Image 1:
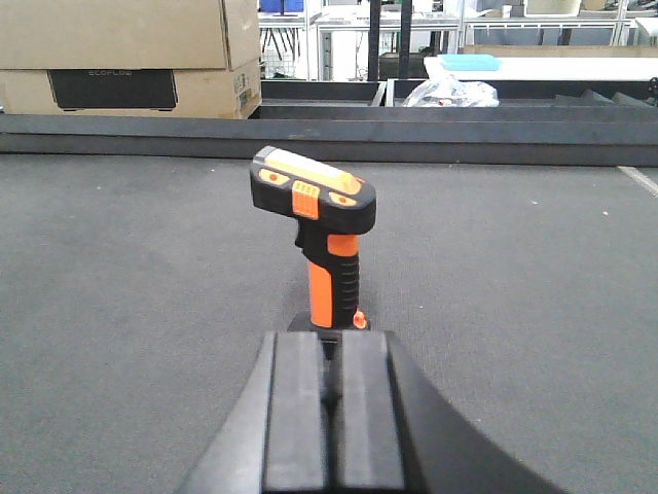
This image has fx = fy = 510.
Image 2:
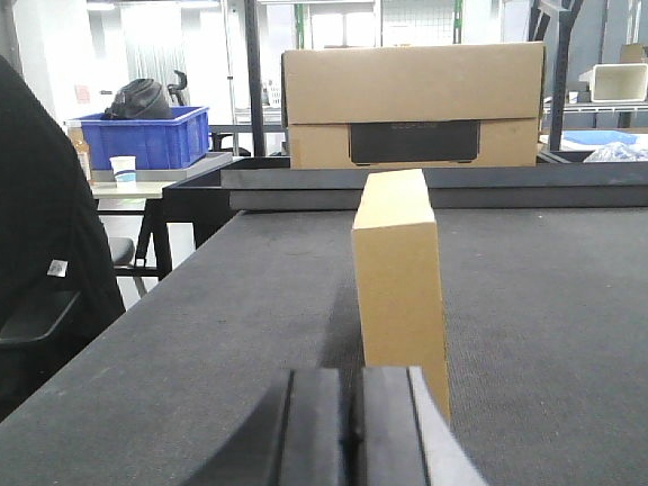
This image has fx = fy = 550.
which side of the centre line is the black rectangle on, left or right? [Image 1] left
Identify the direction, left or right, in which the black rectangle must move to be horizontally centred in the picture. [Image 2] left
